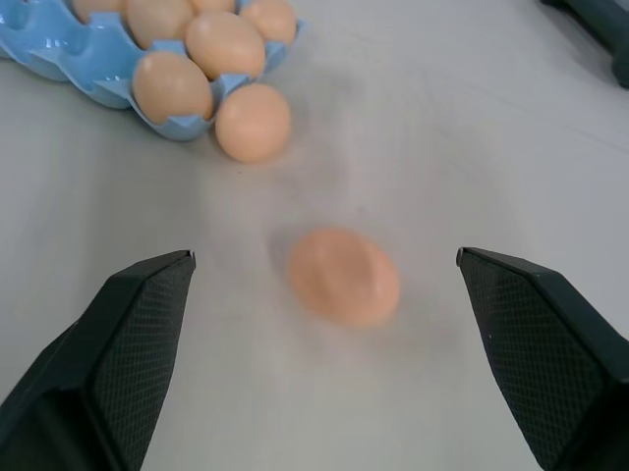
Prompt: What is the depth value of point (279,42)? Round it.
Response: 0.26 m.

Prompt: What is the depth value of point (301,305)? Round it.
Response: 0.17 m.

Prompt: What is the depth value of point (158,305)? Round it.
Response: 0.08 m.

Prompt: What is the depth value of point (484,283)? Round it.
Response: 0.09 m.

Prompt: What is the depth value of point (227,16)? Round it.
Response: 0.23 m.

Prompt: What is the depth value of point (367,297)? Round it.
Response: 0.17 m.

